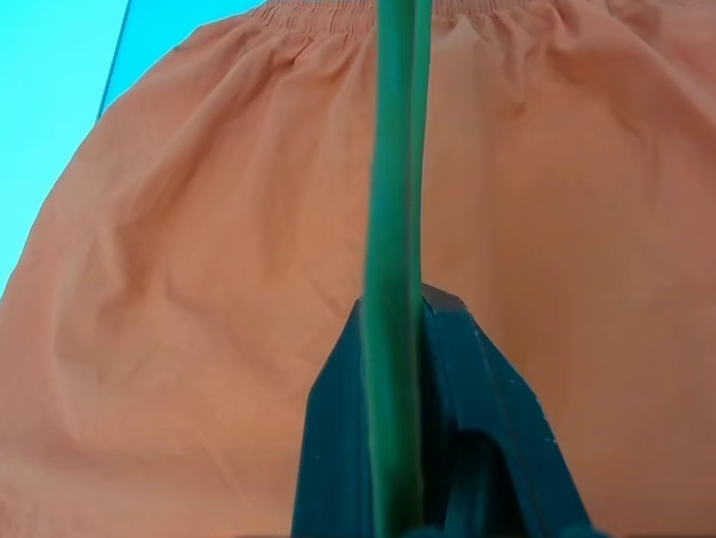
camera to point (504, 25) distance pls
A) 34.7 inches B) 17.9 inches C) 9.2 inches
C) 9.2 inches
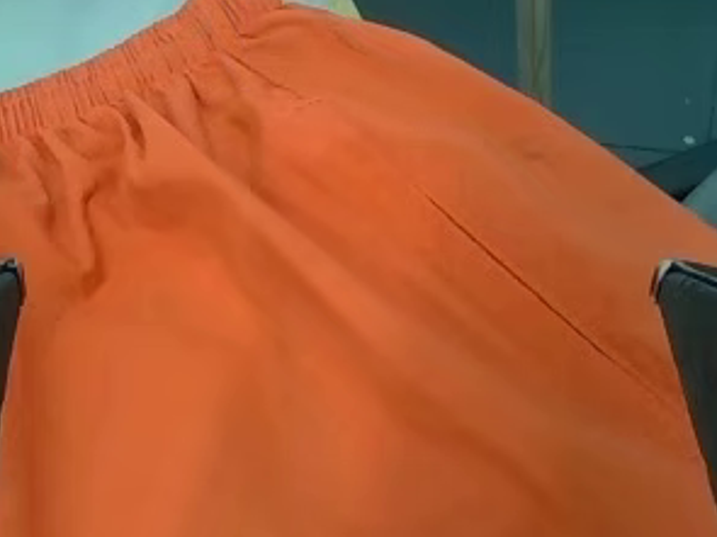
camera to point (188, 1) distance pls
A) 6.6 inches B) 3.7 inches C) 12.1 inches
C) 12.1 inches
